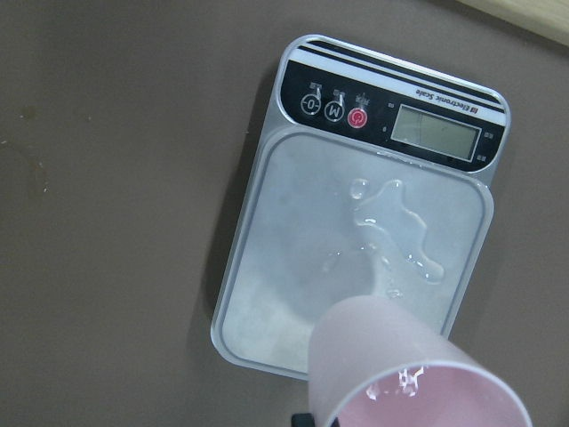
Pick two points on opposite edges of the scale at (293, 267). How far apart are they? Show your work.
Real span ≈ 14.5 cm
Edge pixels: (246, 191), (478, 253)
Apparent span = √((478 − 246)² + (253 − 191)²) = 240 px
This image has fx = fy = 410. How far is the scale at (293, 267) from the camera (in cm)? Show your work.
Depth = focal length × real span / apparent span = 410 × 14.5 / 240 = 24.8 cm
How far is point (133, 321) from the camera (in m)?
0.278
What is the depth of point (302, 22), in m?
0.253
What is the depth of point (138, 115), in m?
0.254
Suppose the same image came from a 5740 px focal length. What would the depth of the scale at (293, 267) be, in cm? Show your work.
Depth = focal length × real span / apparent span = 5740 × 14.5 / 240 = 346.8 cm
